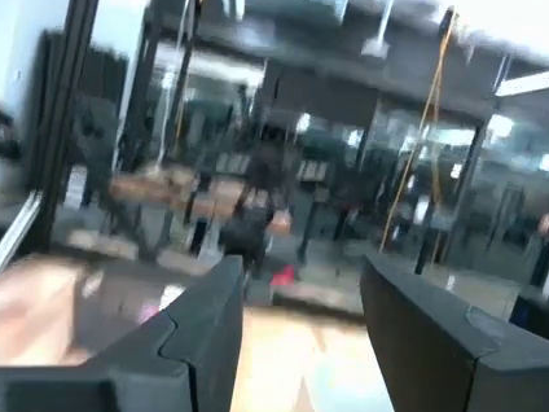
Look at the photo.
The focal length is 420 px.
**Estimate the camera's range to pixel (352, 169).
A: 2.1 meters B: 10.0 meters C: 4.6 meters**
C

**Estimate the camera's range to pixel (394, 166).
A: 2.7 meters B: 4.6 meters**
B

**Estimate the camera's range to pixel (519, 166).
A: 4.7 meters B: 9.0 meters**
A

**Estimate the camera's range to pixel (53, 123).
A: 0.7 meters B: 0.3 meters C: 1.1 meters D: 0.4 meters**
A

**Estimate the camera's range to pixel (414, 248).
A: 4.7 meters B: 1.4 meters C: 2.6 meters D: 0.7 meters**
A

